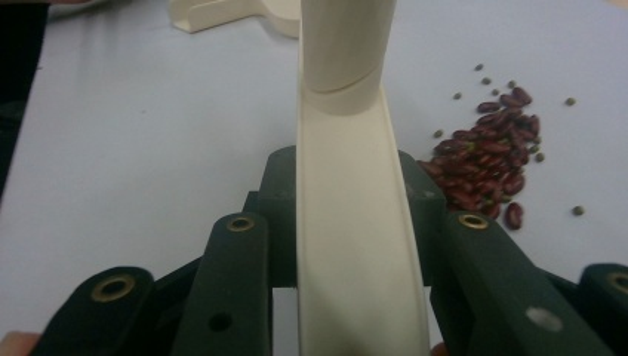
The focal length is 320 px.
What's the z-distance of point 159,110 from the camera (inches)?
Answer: 9.4 in
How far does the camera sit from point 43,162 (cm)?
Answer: 21.5 cm
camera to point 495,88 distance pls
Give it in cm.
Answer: 22.9 cm
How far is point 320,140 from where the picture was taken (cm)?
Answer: 8.8 cm
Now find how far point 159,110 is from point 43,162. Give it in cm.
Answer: 8.1 cm
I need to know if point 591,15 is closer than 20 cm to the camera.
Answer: No
